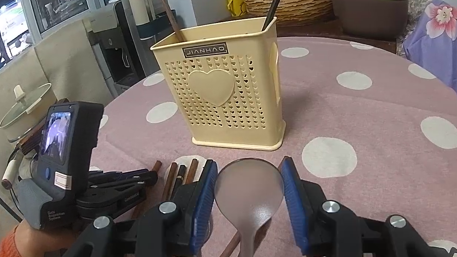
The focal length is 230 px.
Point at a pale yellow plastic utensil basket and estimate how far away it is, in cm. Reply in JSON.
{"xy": [221, 76], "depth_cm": 24.0}
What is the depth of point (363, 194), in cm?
20.7
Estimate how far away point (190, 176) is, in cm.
27.1
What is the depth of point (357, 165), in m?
0.239
